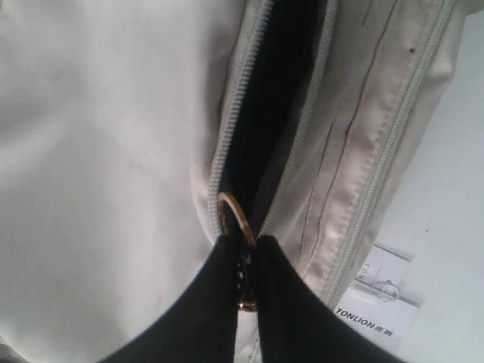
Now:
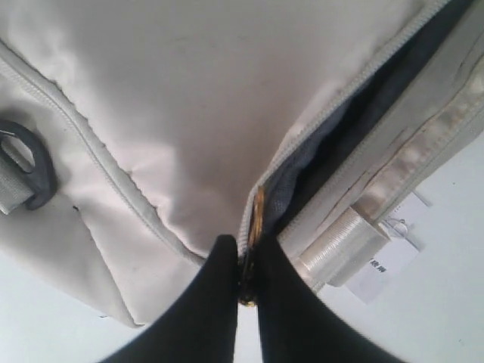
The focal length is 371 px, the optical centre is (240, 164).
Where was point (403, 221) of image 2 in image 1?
[389, 282]
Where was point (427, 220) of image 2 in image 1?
[414, 274]
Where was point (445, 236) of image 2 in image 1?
[441, 285]
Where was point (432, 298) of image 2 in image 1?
[452, 350]
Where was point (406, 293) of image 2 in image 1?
[423, 351]
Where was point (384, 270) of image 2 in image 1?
[391, 333]
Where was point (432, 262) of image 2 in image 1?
[437, 314]
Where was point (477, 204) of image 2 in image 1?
[462, 244]
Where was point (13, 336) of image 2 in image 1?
out of view
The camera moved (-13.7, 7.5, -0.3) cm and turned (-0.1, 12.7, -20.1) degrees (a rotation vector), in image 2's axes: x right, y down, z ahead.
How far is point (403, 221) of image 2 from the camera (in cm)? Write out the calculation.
Same point in image 1: (389, 282)
Lens distortion: small
Corrected for the turn = (389, 282) rotated by (0.1, -12.7, 20.1) degrees = (256, 304)
Shift in x = 256 - 403 = -147 px
Pixels from centre = 256 - 240 = 16 px
Depth = (focal length * move right - pixels from centre * move ahead) / shift = (371 * (-13.7) - 16 * (-0.3)) / (-147) = (-5082.7 - (-4.8)) / (-147) = -5077.9 / (-147) = 34.5 cm
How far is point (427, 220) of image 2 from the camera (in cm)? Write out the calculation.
Same point in image 1: (414, 274)
Lens distortion: small
Corrected for the turn = (414, 274) rotated by (0.1, -12.7, 20.1) degrees = (279, 303)
Shift in x = 279 - 427 = -148 px
Pixels from centre = 279 - 240 = 39 px
Depth = (focal length * move right - pixels from centre * move ahead) / shift = (371 * (-13.7) - 39 * (-0.3)) / (-148) = (-5082.7 - (-11.7)) / (-148) = -5071 / (-148) = 34.3 cm
